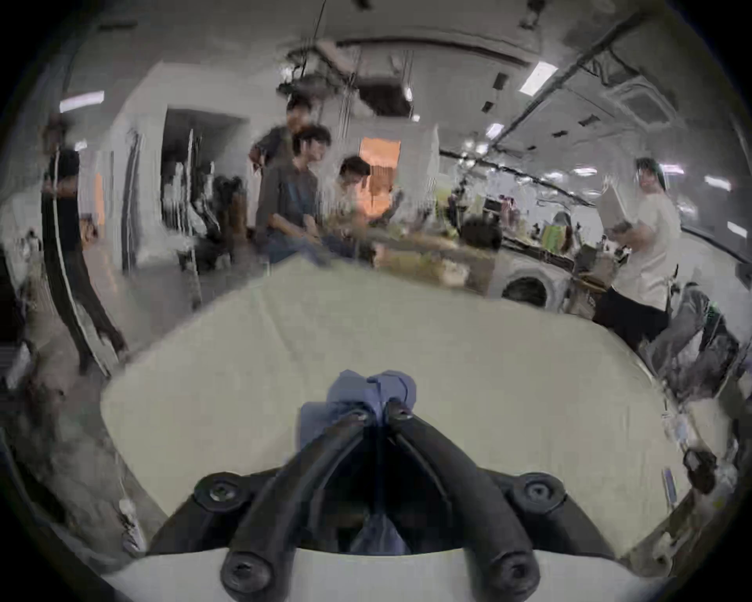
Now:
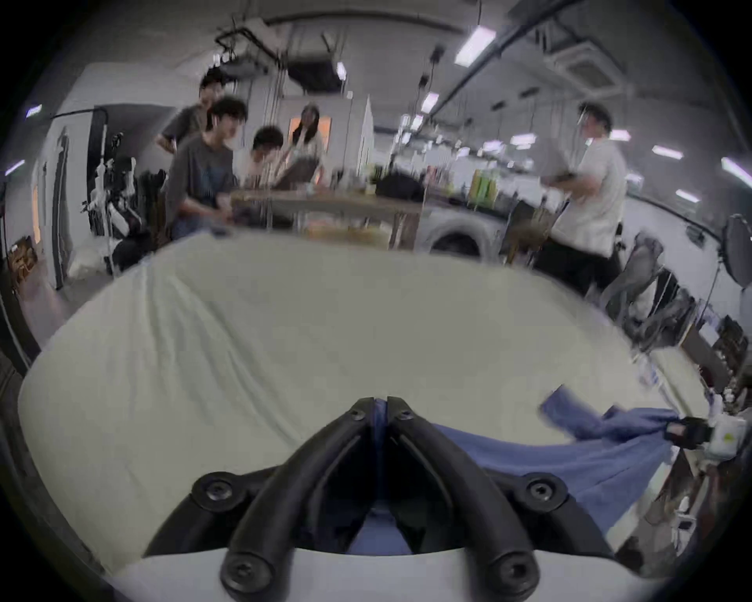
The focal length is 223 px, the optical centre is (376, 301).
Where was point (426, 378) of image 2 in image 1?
[510, 419]
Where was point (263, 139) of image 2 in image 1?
[349, 168]
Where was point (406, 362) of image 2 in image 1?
[498, 406]
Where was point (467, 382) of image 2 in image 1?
[536, 423]
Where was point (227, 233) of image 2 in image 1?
[326, 262]
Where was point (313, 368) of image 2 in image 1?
[438, 408]
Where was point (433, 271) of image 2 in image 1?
[509, 321]
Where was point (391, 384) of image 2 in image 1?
[489, 422]
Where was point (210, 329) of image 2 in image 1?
[348, 369]
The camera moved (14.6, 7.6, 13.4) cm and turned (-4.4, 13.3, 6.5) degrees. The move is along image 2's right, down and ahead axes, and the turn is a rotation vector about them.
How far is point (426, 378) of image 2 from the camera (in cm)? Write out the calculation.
Match in image 1: (510, 419)
Lens distortion: too large to triangulate
Depth: about 34.9 cm
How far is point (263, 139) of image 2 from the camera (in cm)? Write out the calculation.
Match in image 1: (349, 168)
Lens distortion: too large to triangulate
Depth: about 119.6 cm
